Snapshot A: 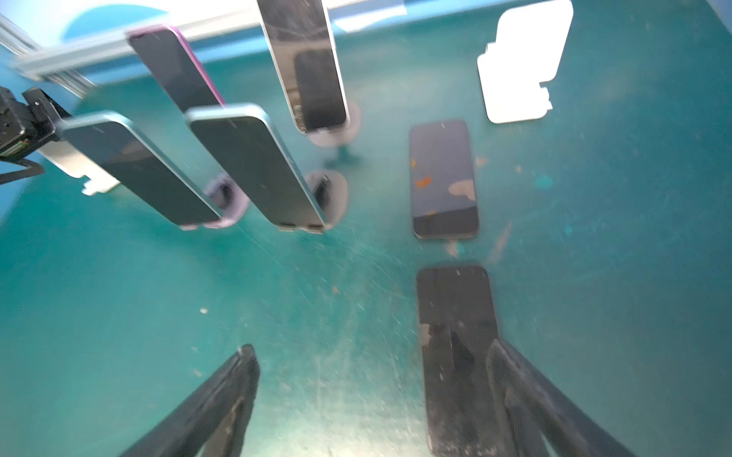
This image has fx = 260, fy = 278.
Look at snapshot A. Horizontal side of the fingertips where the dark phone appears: left
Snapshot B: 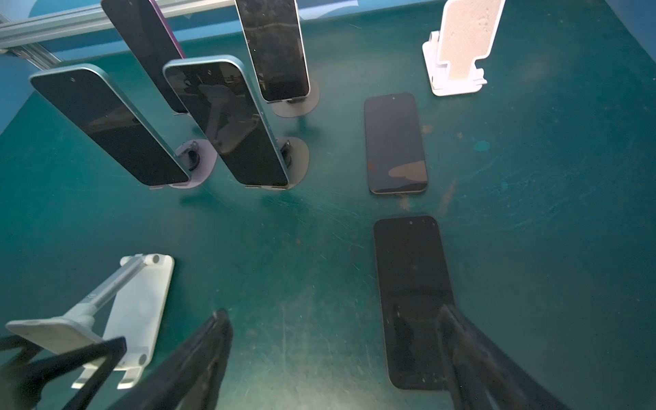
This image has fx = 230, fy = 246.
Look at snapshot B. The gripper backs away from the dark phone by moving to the right.
